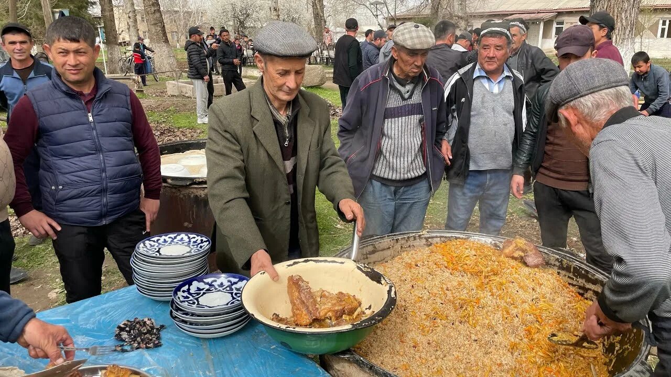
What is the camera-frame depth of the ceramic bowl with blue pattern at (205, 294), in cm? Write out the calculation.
Opposite edges: (172, 295), (241, 293)
Physical span across the view ≈ 31.6 cm
Apparent span = √((241 − 172)² + (295 − 293)²) = 69 px
Focal length ≈ 430 px
Depth = focal length × physical span / apparent span = 430 × 31.6 / 69 = 196.9 cm
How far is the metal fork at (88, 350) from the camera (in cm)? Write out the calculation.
Opposite edges: (61, 350), (116, 350)
Physical span across the view ≈ 22.3 cm
Apparent span = 116 − 61 = 55 px
Depth = focal length × physical span / apparent span = 430 × 22.3 / 55 = 174.3 cm
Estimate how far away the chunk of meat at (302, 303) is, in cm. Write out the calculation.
Opposite edges: (297, 274), (307, 326)
Physical span across the view ≈ 22.7 cm
Apparent span = √((307 − 297)² + (326 − 274)²) = 53 px
Depth = focal length × physical span / apparent span = 430 × 22.7 / 53 = 184.2 cm
